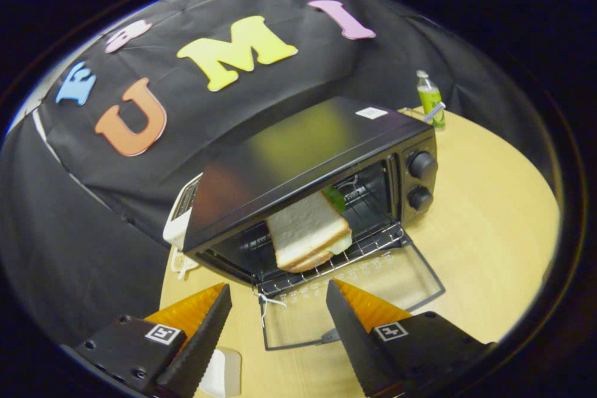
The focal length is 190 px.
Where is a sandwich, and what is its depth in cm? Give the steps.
Pixel: (308, 235)
Edges: (274, 250), (342, 216)
Apparent size = sqrt((342 - 274)**2 + (250 - 216)**2) = 76 px
Real size ~ 10.1 cm
Depth = focal length * real size / apparent size = 190 * 10.1 / 76 = 25.2 cm
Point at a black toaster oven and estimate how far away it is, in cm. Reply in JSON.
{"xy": [308, 166], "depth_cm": 18.6}
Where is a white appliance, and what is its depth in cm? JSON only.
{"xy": [181, 217], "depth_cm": 31.1}
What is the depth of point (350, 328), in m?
0.079
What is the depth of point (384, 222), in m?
0.262
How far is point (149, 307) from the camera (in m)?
0.606
